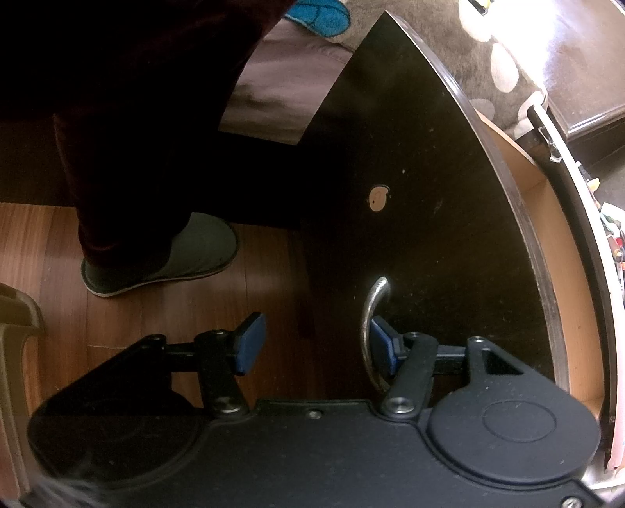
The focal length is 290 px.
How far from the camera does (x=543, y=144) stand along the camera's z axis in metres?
0.236

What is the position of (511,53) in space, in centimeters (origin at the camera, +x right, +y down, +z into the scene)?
(23.5, -24.3, 22.6)

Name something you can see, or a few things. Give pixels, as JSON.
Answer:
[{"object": "grey slipper", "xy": [164, 258]}, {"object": "wooden floor", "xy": [156, 309]}, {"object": "curved metal handle", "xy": [366, 327]}]

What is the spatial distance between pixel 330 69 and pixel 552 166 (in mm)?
259

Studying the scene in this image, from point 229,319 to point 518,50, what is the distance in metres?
0.580

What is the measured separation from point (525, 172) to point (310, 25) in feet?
0.863

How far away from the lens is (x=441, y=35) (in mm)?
206

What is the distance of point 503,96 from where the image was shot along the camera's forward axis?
10.40 inches

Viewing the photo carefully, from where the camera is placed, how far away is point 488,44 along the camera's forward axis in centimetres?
21.6

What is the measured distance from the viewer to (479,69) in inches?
9.34

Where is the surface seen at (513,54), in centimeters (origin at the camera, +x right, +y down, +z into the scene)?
(23.9, -24.4, 22.7)

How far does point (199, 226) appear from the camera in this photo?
43.0 centimetres

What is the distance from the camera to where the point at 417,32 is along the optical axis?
0.204 meters

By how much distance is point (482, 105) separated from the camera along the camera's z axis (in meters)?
0.274

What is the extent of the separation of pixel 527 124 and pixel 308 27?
32.4 centimetres
